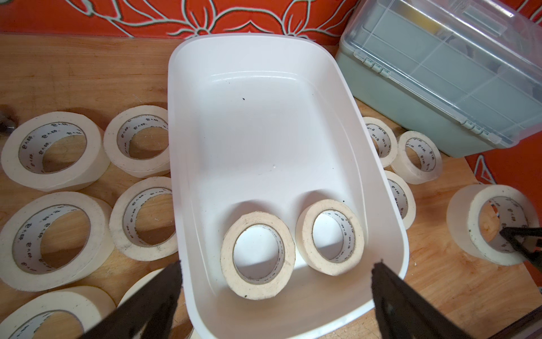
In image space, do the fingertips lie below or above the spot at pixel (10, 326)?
Above.

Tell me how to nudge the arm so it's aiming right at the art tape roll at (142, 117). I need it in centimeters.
23.0 centimeters to the left, 0.7 centimeters up.

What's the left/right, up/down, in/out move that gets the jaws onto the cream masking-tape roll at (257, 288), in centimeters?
2.3 centimeters to the left, 18.3 centimeters down, 10.5 centimeters forward.

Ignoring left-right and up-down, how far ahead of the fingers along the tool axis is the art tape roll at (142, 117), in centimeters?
26.9 centimeters.

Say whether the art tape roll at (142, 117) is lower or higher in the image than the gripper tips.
Higher.

